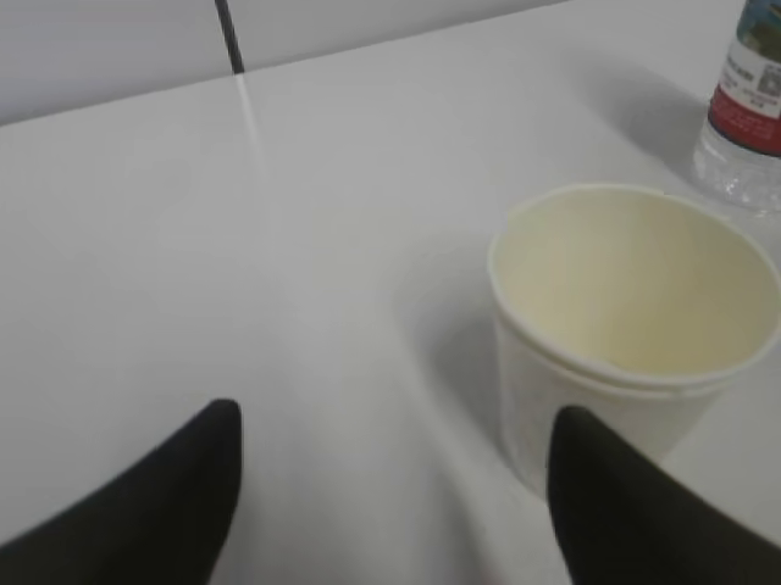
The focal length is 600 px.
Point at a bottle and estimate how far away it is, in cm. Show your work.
Pixel: (738, 146)
Edges: (737, 27), (737, 204)
Size in the image = 204 - 27 = 177 px
Actual size: about 8.2 cm
Distance = focal length * actual size / size in the image = 600 * 8.2 / 177 = 27.8 cm
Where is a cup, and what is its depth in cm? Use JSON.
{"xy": [625, 346], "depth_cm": 21.8}
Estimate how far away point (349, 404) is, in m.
0.225
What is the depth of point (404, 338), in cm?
24.8
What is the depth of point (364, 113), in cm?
39.5
